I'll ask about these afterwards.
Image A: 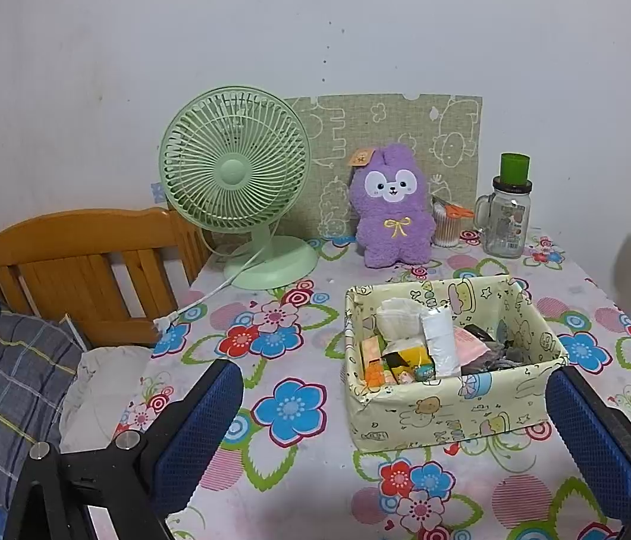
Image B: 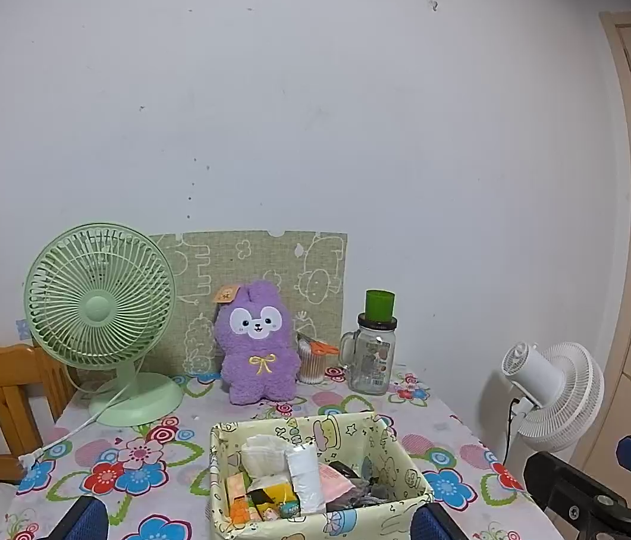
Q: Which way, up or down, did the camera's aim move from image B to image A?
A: down
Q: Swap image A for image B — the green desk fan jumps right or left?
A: left
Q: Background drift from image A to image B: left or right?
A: left
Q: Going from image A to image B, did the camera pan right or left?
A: right
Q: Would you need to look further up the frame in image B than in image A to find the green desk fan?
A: no
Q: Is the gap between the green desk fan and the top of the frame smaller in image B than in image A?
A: no
